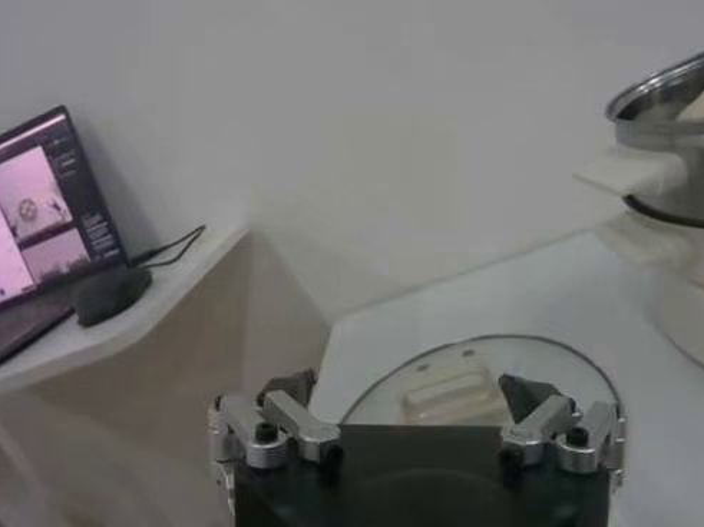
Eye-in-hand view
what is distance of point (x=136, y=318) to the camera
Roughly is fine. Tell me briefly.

Estimated at 19 inches.

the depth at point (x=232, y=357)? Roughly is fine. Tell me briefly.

33 inches, roughly.

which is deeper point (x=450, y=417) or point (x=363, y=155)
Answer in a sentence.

It would be point (x=363, y=155).

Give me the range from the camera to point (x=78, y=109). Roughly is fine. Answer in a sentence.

That's 28 inches.

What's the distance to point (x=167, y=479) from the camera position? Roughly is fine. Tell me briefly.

Roughly 38 inches.

